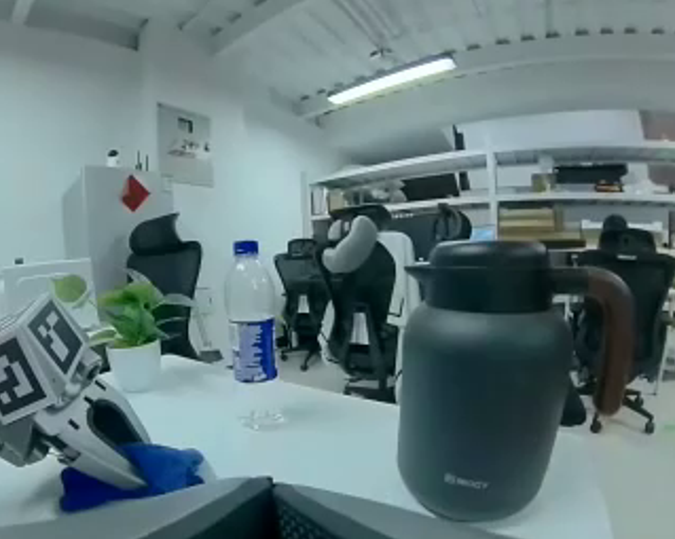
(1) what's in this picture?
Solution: it's an office-like room with a table holding a dark jug, a plastic bottle, a small potted plant and a blue cloth that a robot gripper is touching, with office chairs and shelves behind.
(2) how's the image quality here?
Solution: it's brightly lit but a bit soft and low-res, with a cool tint and wide-angle distortion.
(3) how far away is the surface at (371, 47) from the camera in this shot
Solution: approximately 2.8 m
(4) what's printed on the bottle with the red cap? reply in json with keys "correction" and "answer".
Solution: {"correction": "the bottle's cap is blue, not red", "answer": "it has a blue label with small white print that's too blurry to read"}
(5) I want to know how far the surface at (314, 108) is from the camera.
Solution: approximately 3.7 m
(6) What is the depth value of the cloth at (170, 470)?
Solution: approximately 0.2 m
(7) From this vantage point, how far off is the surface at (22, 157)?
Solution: approximately 1.3 m
